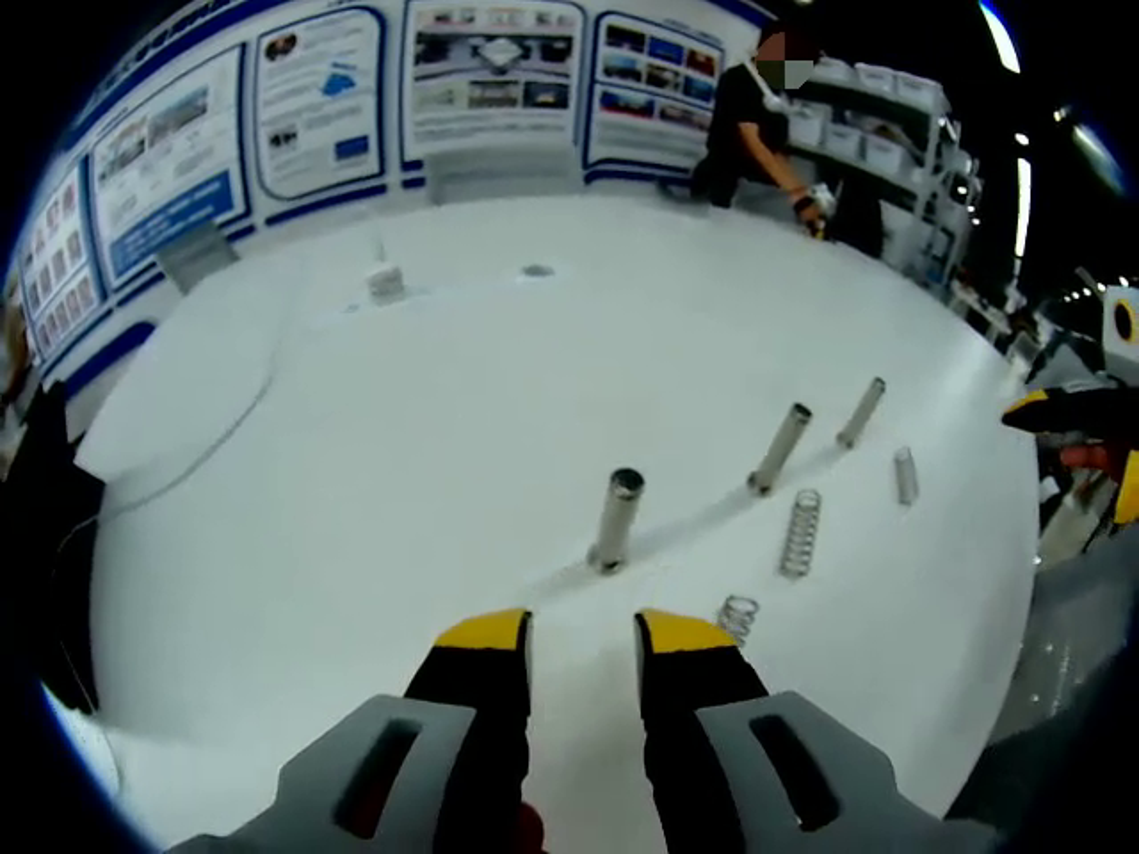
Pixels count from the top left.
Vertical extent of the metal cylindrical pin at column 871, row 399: 0.054 m
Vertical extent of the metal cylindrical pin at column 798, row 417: 0.057 m
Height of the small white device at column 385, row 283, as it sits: 0.041 m
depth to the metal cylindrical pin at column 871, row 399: 0.200 m
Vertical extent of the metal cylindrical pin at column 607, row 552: 0.058 m
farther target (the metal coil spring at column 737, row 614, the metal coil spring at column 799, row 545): The metal coil spring at column 799, row 545
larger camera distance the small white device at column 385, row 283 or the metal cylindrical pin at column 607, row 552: The small white device
